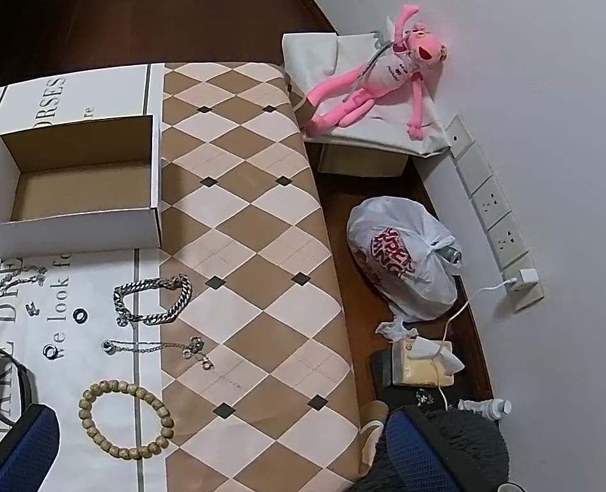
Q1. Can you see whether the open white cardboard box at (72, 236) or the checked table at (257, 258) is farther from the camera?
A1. The checked table

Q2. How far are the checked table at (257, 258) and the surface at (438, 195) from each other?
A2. Roughly 27.5 inches

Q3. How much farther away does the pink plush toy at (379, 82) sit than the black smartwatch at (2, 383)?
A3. Roughly 25.0 inches

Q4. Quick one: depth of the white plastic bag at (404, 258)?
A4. Roughly 29.7 inches

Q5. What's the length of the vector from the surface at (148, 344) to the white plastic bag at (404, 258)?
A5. Roughly 21.8 inches

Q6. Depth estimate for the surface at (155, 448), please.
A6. Roughly 10.8 inches

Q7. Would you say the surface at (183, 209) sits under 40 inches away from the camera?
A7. Yes

